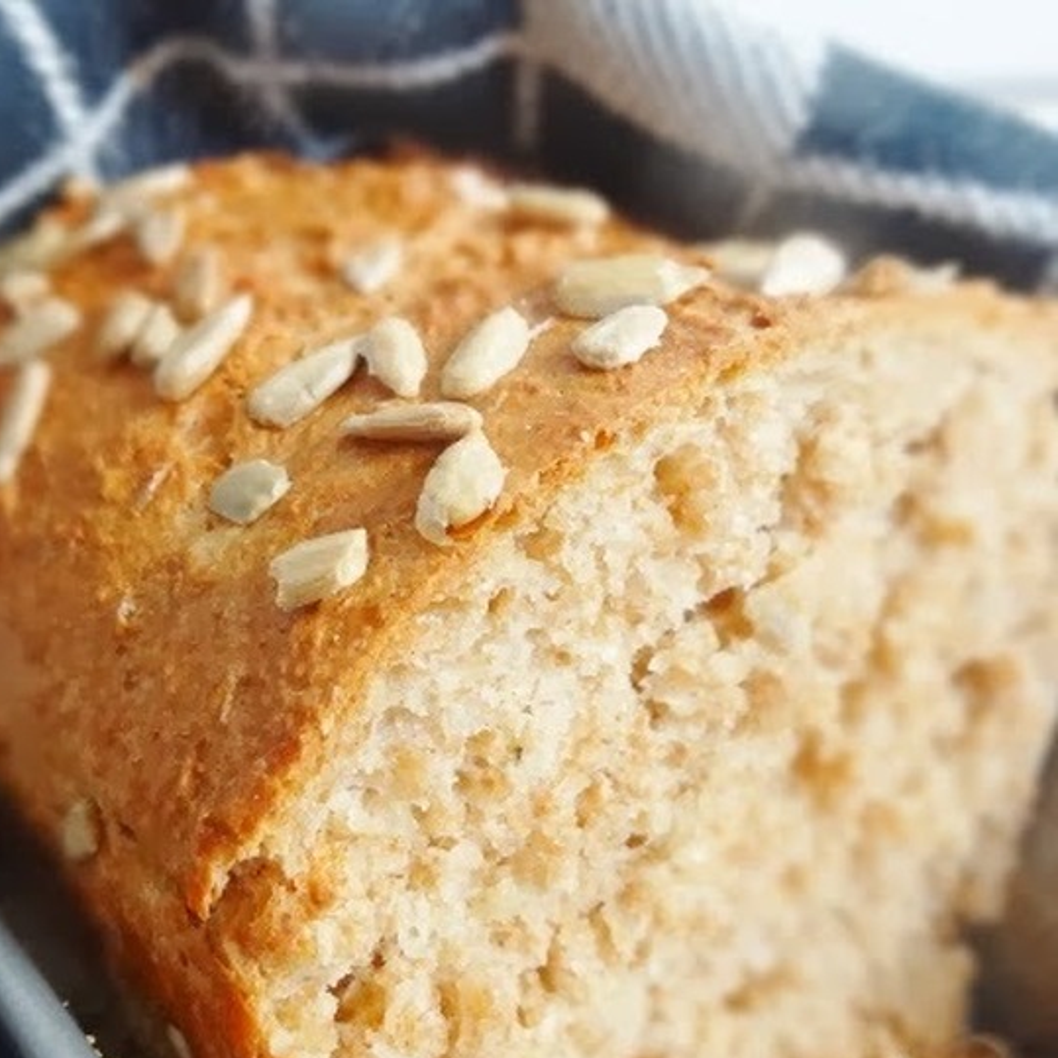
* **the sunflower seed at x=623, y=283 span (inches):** 0.5
